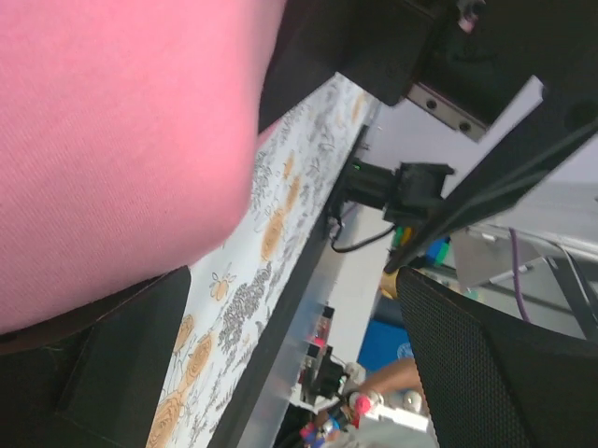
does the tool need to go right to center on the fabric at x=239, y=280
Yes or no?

no

